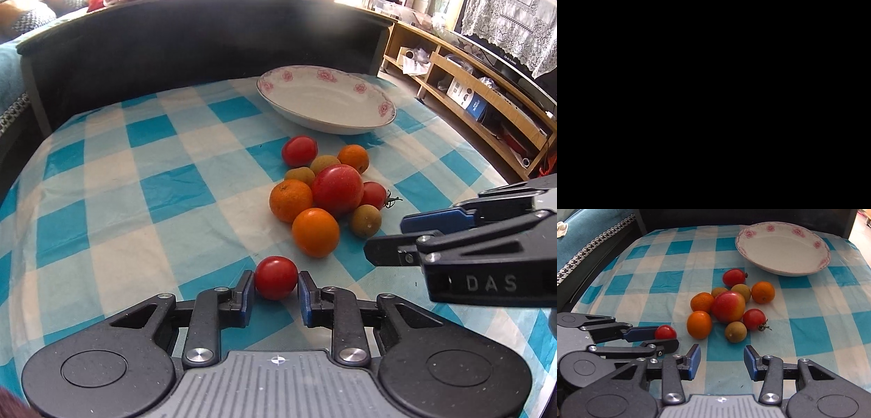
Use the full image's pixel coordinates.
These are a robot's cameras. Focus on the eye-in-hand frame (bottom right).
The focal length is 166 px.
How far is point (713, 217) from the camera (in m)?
0.369
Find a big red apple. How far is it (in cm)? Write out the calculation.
Position in the image: (728, 306)
Endpoints: (723, 323), (733, 291)
Span in the image = √((733 − 723)² + (323 − 291)²) = 34 px
Actual span ≈ 4.0 cm
Distance from the camera = focal length × actual span / span in the image = 166 × 4.0 / 34 = 19.5 cm
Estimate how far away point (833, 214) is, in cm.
28.0
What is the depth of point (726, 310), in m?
0.193
